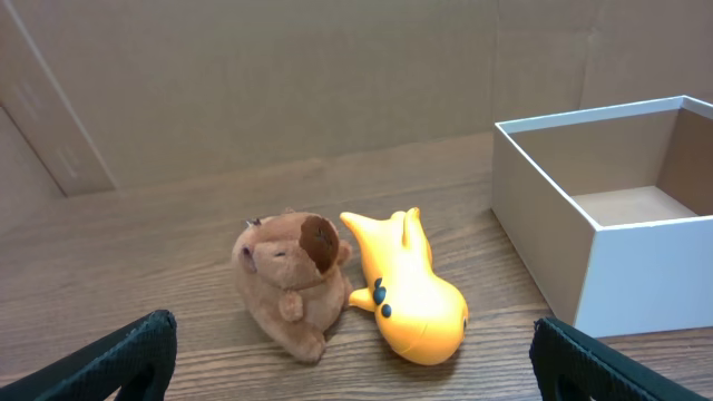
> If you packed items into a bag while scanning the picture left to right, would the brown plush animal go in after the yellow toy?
no
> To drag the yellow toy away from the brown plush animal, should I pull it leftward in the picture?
no
